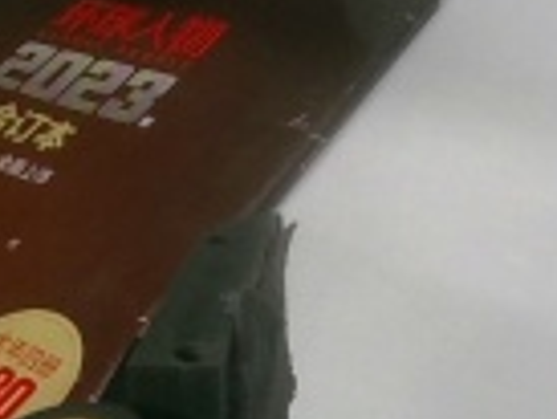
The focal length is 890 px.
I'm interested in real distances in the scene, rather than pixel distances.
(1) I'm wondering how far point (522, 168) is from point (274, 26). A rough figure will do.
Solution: roughly 11 cm
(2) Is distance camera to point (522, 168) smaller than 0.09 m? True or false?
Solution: false
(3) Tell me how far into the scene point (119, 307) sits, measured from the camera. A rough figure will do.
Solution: Maybe 22 cm.
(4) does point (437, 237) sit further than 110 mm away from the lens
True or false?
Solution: true
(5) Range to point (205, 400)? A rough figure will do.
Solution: The camera is 7 cm from point (205, 400).
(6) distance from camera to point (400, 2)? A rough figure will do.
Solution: Approximately 27 cm.
